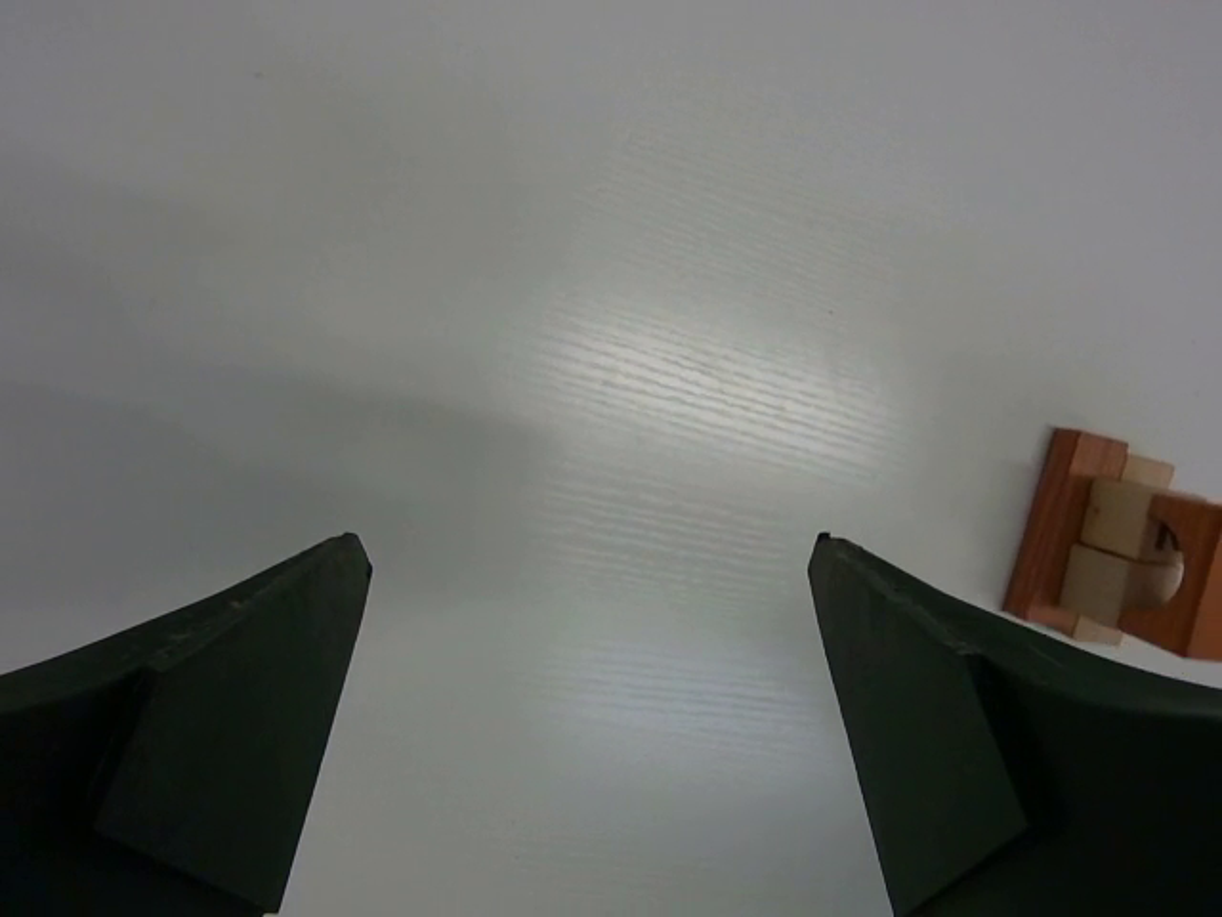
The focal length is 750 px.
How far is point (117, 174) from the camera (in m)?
0.235
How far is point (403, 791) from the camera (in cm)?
29.0
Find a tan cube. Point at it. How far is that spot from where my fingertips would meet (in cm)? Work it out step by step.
Where the fingertips would meet: pixel (584, 552), depth ≈ 14.9 cm
Tan cube: pixel (1104, 583), depth ≈ 31.7 cm
Forward = object depth - fingertip depth = 31.7 - 14.9 = 16.8 cm
Right of the fingertips ≈ 21.5 cm
Down from the fingertips ≈ 3.5 cm
Distance = √(forward² + right² + down²) = √(16.8² + 21.5² + 3.5²) = 27.5 cm
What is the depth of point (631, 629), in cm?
30.3
